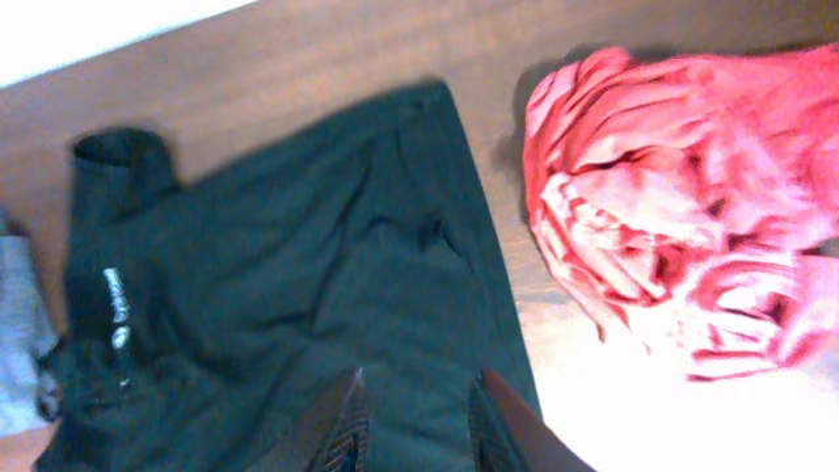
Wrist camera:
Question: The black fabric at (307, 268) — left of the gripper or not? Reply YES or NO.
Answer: YES

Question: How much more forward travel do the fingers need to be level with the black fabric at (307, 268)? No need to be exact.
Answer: 34 cm

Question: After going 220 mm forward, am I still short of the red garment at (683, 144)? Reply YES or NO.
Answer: YES

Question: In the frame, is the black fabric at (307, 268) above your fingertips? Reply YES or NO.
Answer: YES

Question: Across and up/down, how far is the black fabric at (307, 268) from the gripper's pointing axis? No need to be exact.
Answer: 12 cm to the left and 16 cm down

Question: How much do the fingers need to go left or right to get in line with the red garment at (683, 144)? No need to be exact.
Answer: 23 cm to the right

